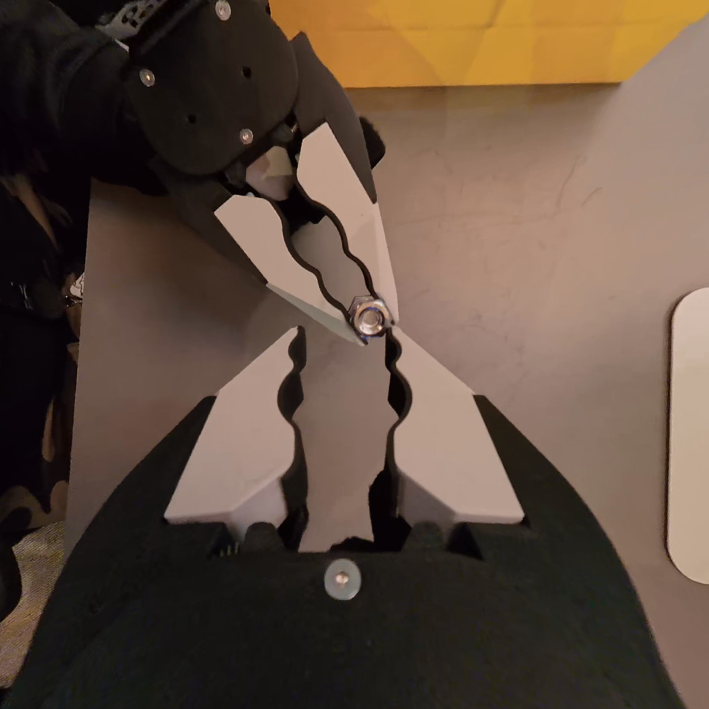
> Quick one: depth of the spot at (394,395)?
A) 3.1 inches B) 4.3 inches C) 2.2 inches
B
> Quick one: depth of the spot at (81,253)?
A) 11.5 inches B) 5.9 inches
A
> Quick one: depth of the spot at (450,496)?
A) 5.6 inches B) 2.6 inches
B
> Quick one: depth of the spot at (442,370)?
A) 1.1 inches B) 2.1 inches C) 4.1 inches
C
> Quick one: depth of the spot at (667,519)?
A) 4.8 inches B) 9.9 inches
B
